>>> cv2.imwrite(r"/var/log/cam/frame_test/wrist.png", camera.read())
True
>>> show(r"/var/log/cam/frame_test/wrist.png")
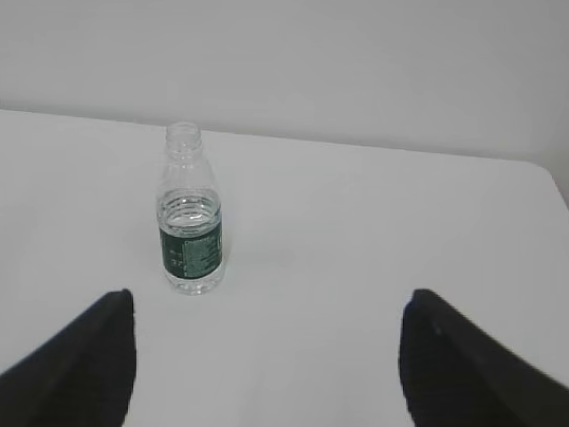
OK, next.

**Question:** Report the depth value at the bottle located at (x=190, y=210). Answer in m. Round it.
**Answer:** 0.46 m

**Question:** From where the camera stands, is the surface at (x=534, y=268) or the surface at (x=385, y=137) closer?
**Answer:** the surface at (x=534, y=268)

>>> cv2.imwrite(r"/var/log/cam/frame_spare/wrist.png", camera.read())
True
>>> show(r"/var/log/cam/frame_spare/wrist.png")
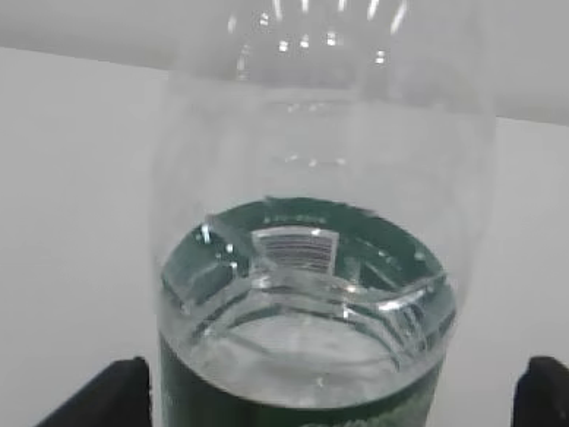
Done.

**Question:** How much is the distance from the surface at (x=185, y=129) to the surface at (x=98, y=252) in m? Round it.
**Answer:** 0.10 m

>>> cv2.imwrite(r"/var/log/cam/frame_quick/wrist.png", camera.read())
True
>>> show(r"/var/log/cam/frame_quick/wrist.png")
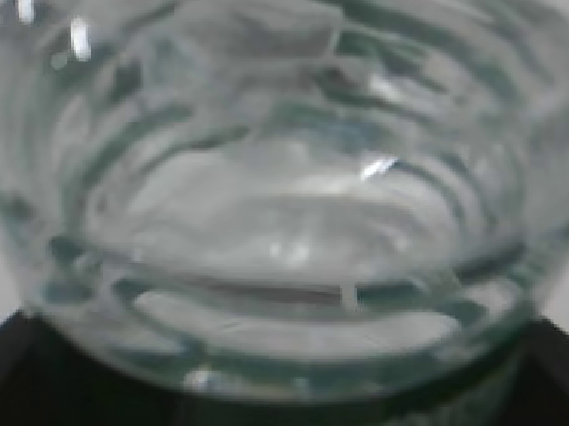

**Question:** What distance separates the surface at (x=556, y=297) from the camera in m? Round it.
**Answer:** 0.17 m

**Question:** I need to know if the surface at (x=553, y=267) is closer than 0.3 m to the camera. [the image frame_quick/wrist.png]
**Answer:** yes

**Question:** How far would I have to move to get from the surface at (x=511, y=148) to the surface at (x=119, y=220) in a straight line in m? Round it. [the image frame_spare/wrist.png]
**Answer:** 0.19 m

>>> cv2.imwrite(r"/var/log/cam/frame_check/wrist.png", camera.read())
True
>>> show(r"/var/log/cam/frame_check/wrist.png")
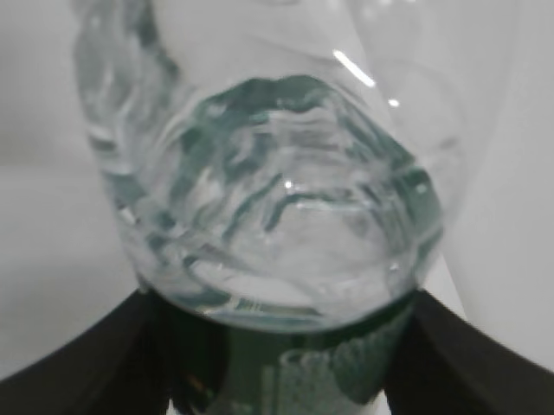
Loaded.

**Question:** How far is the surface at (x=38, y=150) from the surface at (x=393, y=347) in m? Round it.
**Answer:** 0.15 m

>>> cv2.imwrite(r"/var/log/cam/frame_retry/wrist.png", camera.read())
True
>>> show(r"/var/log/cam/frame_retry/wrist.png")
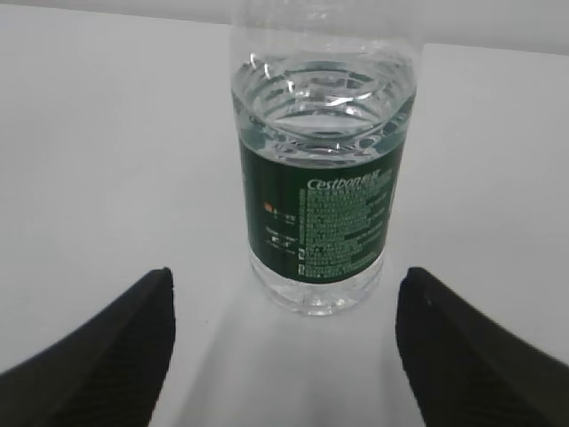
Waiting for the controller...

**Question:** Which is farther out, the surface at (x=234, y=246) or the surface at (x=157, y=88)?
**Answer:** the surface at (x=157, y=88)

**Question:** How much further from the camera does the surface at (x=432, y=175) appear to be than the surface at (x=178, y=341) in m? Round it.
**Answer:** 0.08 m

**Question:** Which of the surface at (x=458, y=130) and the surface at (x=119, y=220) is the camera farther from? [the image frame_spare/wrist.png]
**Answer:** the surface at (x=458, y=130)

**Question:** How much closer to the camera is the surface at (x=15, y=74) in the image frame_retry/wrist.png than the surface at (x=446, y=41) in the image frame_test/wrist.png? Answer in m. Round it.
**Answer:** 0.30 m

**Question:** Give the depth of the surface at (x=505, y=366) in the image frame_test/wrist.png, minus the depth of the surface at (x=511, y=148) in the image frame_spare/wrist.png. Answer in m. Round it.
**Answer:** -0.26 m

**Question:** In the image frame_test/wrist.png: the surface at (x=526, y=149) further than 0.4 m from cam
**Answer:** yes

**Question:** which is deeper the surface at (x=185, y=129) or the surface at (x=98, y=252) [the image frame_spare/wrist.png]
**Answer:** the surface at (x=185, y=129)

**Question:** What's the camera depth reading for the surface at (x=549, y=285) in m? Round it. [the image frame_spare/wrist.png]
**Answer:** 0.26 m

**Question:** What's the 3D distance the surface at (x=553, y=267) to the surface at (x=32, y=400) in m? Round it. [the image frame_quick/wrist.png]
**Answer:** 0.13 m

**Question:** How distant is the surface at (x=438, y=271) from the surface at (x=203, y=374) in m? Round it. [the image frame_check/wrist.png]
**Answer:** 0.37 m

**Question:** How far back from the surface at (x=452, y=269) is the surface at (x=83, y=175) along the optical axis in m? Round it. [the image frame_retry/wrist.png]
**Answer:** 0.06 m

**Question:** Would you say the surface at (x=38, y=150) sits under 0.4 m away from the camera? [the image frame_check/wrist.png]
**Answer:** yes

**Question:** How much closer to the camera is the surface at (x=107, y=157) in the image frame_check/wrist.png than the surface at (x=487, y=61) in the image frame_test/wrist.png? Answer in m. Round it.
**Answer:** 0.46 m

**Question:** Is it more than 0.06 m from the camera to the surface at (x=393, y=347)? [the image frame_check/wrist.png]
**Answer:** yes

